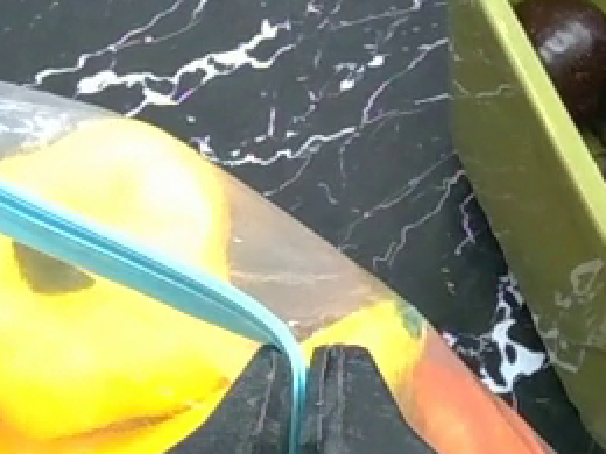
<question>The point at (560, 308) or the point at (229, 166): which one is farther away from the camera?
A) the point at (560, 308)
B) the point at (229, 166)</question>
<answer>B</answer>
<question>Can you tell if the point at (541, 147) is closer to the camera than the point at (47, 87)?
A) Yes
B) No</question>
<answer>A</answer>
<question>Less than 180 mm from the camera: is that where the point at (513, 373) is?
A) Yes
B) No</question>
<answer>B</answer>
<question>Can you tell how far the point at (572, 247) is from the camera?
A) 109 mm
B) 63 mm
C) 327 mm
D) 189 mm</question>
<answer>C</answer>
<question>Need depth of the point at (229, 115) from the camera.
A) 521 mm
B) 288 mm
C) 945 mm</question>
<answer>A</answer>
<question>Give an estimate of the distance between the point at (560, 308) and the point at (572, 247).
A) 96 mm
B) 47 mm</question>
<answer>B</answer>
